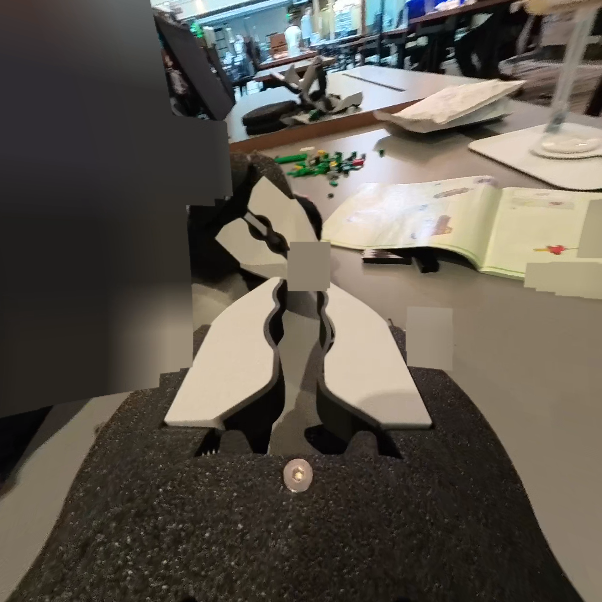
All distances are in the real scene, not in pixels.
What's the straight distance from the spot at (140, 546) over to the spot at (237, 60)?
5.645 m
Is it more than 2 m from the camera to the spot at (237, 60)?
yes
Find the distance between the spot at (303, 229) and the camera.
0.169 m
Compute the depth of the spot at (570, 495) in camera coordinates.
0.124 m
